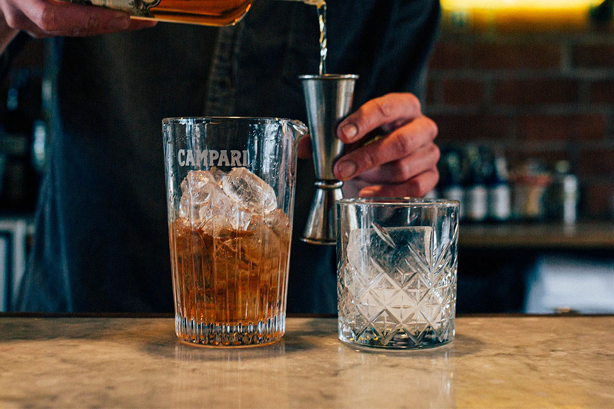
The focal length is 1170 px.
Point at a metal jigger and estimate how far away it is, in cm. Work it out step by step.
Location: (326, 148)
Endpoints: (321, 243), (328, 74)
Size in pixels = sqrt((328 - 321)^2 + (243 - 74)^2) = 169 px
True size: about 11.9 cm
Depth = focal length * true size / size in pixels = 1170 * 11.9 / 169 = 82.4 cm
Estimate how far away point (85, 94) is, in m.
1.153
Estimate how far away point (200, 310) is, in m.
0.731
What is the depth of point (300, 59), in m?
1.184
